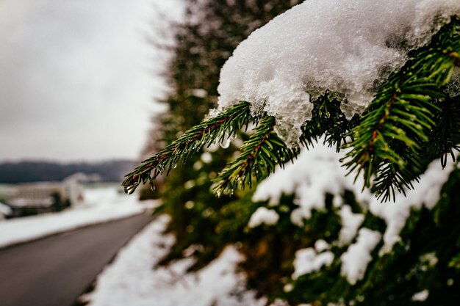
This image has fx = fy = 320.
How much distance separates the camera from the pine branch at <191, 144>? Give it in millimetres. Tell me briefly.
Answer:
The camera is 240 mm from the pine branch at <191, 144>.
